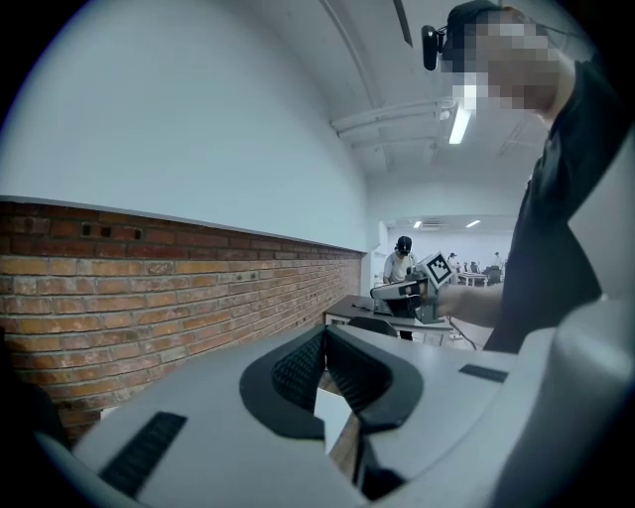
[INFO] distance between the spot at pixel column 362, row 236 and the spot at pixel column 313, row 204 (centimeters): 161.5
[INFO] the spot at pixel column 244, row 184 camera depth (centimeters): 57.1
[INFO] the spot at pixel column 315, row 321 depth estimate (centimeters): 136.8
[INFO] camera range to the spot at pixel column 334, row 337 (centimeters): 9.1
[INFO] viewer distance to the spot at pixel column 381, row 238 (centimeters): 313.2
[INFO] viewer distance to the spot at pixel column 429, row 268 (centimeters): 28.7
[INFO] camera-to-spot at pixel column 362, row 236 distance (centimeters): 248.3
